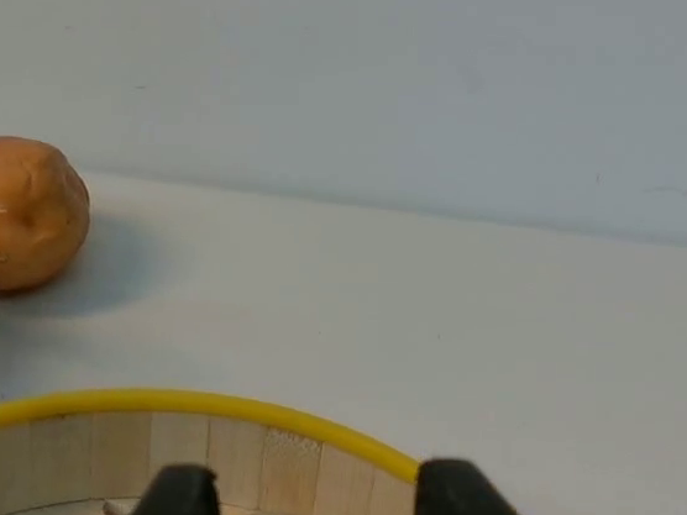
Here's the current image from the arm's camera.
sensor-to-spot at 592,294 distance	22 inches
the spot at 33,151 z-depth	19 inches
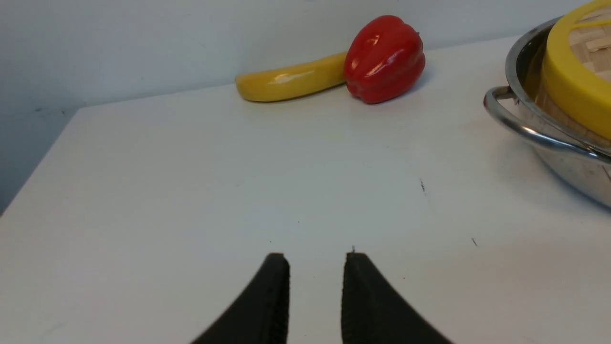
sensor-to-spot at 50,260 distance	14 inches
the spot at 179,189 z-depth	16 inches
